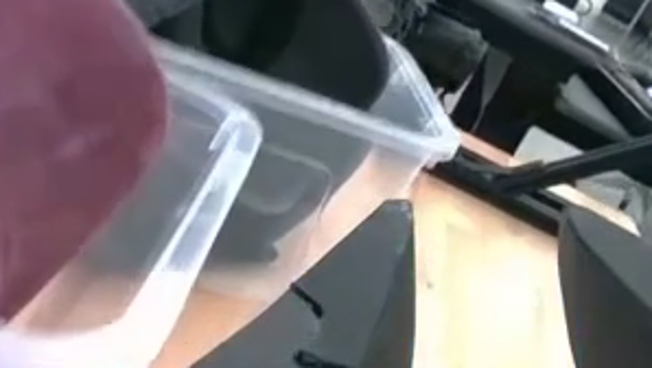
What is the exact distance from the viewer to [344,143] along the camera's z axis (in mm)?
398

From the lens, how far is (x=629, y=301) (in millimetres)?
77

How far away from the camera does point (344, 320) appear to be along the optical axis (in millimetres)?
72

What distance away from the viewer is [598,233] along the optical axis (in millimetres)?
92

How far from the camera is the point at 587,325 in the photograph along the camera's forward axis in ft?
0.301

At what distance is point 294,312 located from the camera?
7.3 centimetres
